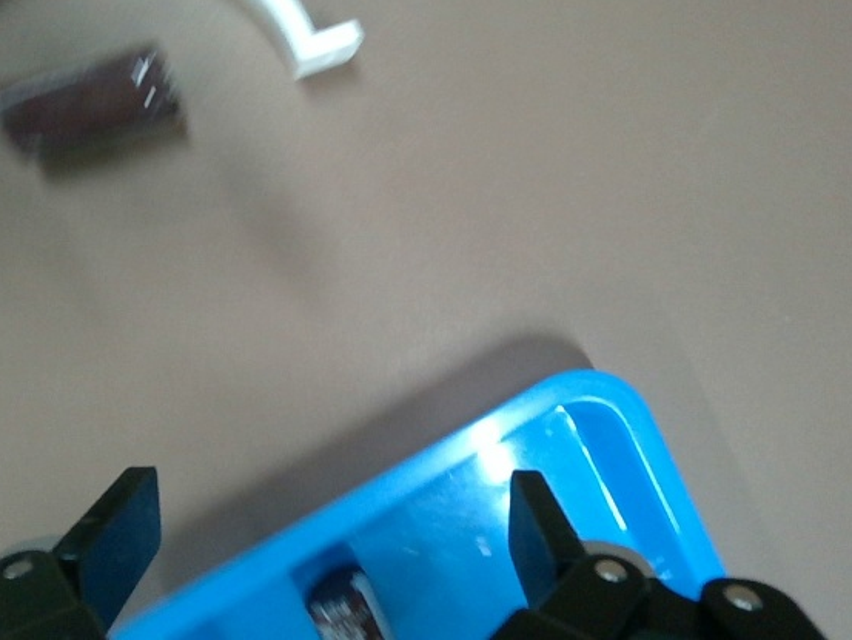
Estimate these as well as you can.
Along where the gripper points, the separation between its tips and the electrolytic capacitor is 0.061 m.
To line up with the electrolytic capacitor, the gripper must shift left.
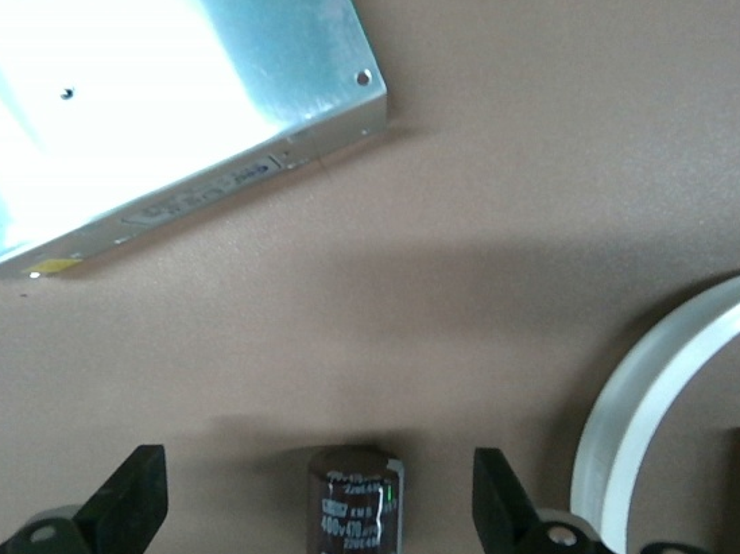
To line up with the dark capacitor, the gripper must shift right.
